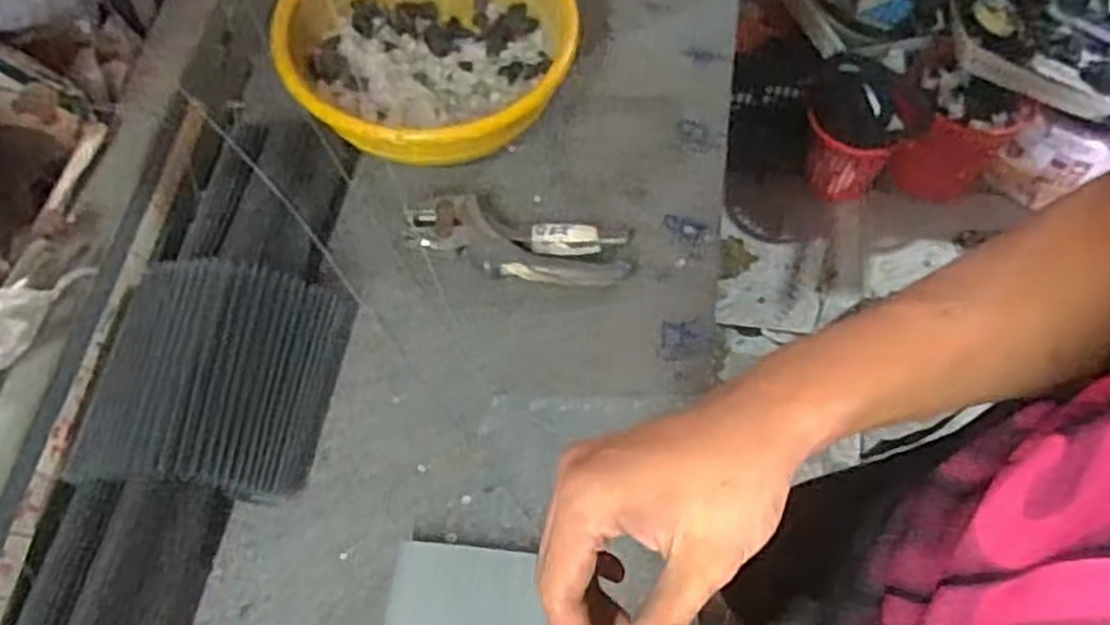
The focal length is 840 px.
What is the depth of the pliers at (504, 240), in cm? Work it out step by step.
Edges: (407, 215), (628, 273)
Real span parallel to the image plane ≈ 17.9 cm
Span in the image = √((628 − 407)² + (273 − 215)²) = 228 px
Depth = focal length × real span / span in the image = 840 × 17.9 / 228 = 65.9 cm
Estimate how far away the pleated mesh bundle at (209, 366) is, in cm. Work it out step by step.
Edges: (252, 265), (189, 486)
Real span parallel to the image plane ≈ 15.7 cm
Span in the image = √((252 − 189)² + (486 − 265)²) = 230 px
Depth = focal length × real span / span in the image = 840 × 15.7 / 230 = 57.3 cm
